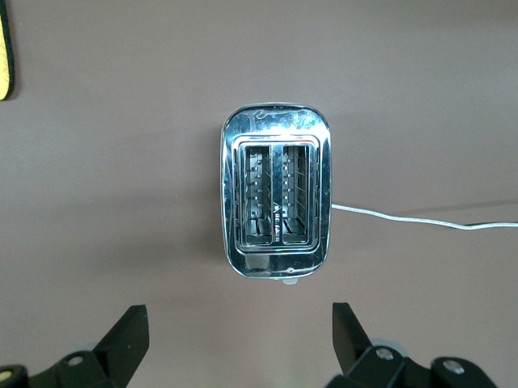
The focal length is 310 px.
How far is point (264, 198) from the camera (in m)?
0.473
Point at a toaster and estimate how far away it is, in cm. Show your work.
Position in the image: (275, 198)
Edge pixels: (279, 103), (279, 279)
Span in the image = 279 - 103 = 176 px
Physical span ~ 24.7 cm
Distance from the camera = focal length * physical span / span in the image = 310 * 24.7 / 176 = 43.5 cm
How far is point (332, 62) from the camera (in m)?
0.583
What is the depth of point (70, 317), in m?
0.639
